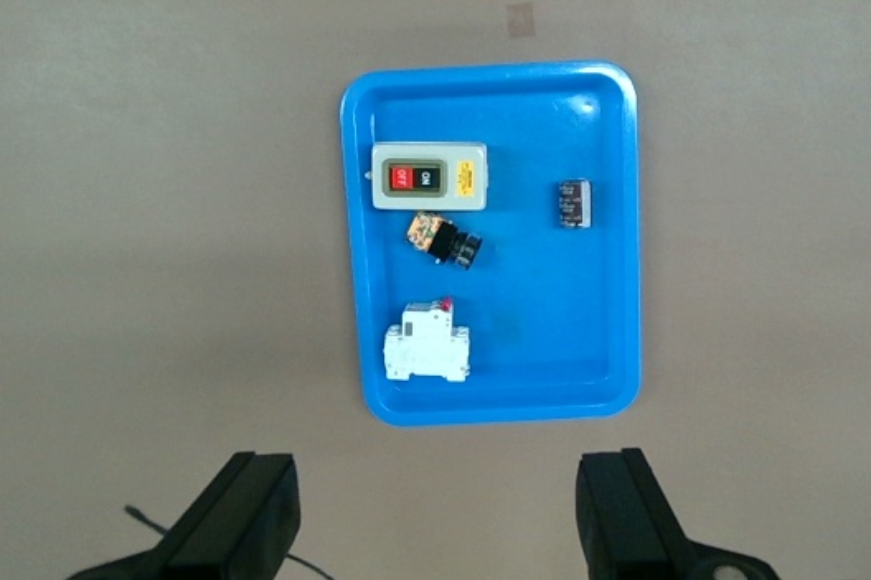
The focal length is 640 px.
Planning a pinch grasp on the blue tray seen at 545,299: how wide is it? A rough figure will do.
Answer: About 26 centimetres
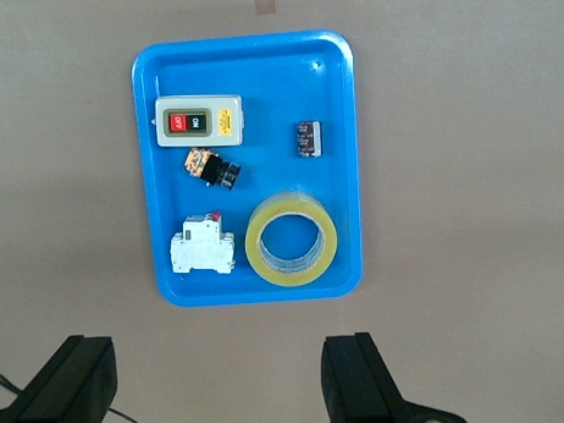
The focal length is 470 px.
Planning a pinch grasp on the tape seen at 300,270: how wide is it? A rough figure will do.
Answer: About 11 centimetres
